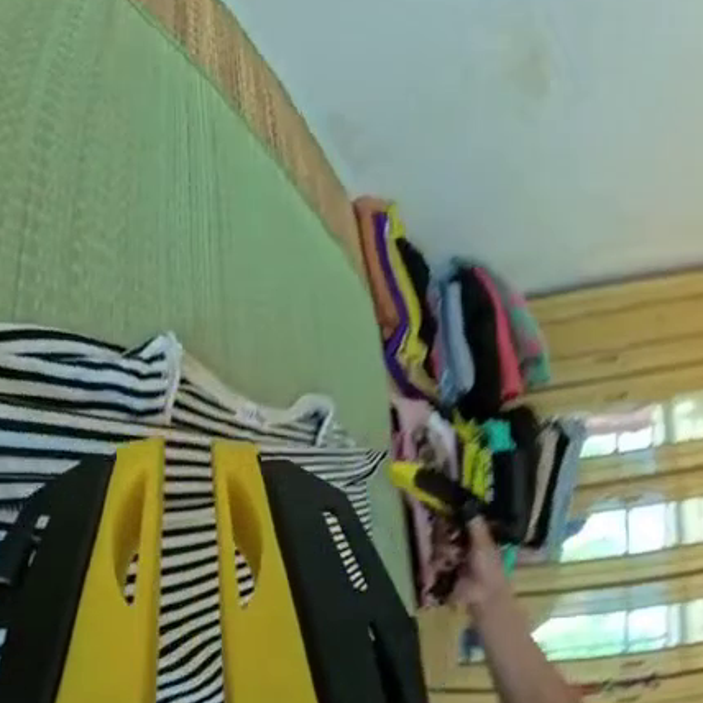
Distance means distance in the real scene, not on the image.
[request] Distance between point (x=570, y=554) and point (x=529, y=340) please
A rough figure will do.
[reply] It's about 851 mm.
[request] How far into the scene is point (x=529, y=340), counting from the camera? A rough figure will do.
[reply] It's roughly 1629 mm from the lens.
[request] In this image, which is closer: point (x=155, y=413) or point (x=401, y=537)?
[reply] Point (x=155, y=413), it seems.
[request] If you measured from the camera, would point (x=570, y=554) or point (x=196, y=372) be closer?
[reply] Pretty sure it's point (x=196, y=372).
